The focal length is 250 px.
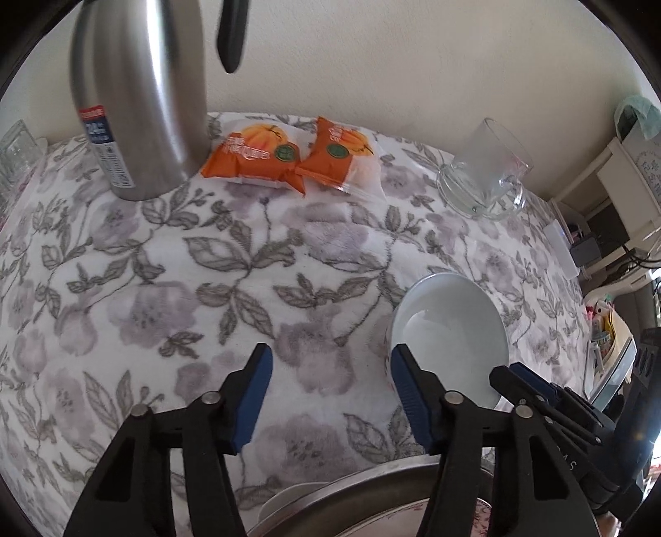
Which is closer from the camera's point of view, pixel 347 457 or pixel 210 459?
pixel 210 459

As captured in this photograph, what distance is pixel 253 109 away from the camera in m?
0.29

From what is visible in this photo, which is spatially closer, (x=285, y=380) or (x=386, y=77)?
(x=285, y=380)

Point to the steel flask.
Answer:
(136,99)

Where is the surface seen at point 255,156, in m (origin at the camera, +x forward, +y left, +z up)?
(0.193, 0.063, 0.110)

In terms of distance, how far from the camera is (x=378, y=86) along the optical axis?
0.878ft

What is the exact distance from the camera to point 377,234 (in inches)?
8.59

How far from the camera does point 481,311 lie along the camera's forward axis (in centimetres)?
17.7

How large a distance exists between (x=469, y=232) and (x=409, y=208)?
0.286ft

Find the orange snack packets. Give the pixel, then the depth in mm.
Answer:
[289,159], 203 mm

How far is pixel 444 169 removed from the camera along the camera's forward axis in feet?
0.92

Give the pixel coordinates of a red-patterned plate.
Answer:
[399,523]

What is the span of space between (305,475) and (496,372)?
0.519 feet

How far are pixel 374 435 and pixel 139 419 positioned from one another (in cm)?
16.3

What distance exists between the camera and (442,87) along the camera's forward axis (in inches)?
10.18

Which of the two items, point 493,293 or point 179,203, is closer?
point 179,203

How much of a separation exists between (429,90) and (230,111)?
288 mm

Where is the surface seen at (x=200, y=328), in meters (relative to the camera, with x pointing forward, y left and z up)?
(0.166, 0.093, -0.032)

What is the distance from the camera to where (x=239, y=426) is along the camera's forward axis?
68 millimetres

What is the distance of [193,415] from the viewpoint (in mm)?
64
